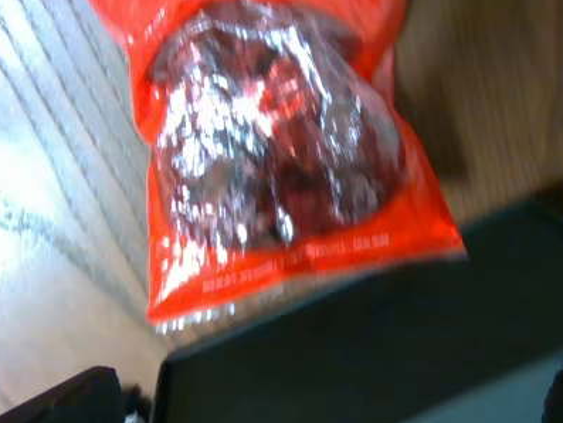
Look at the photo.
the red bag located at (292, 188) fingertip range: 67 millimetres
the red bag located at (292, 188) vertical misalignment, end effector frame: up: 22 millimetres
